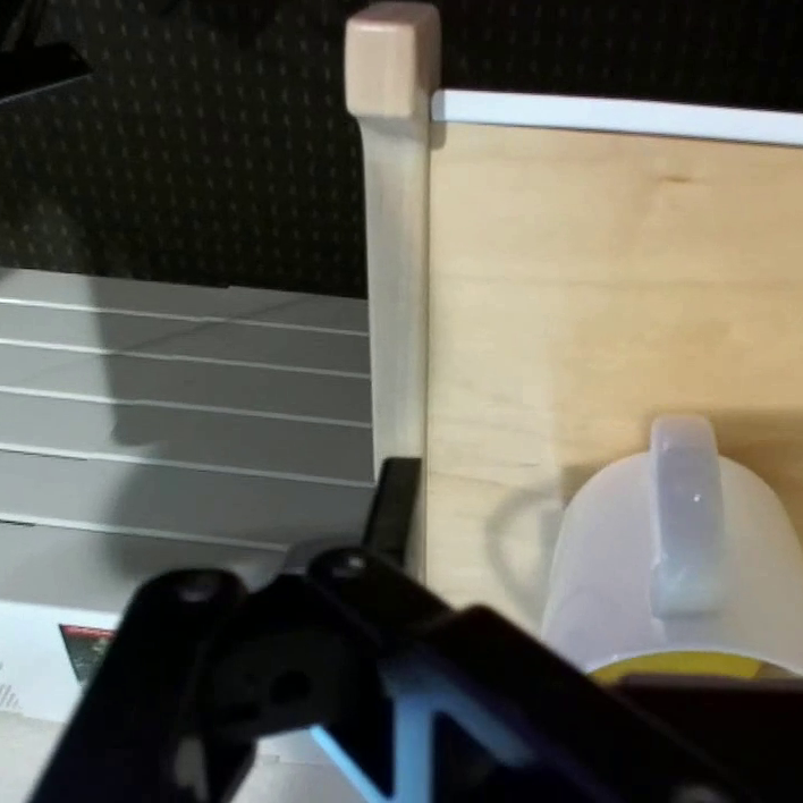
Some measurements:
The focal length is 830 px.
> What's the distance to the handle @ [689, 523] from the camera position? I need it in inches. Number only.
9.3
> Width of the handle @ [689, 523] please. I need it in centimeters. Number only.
2.0
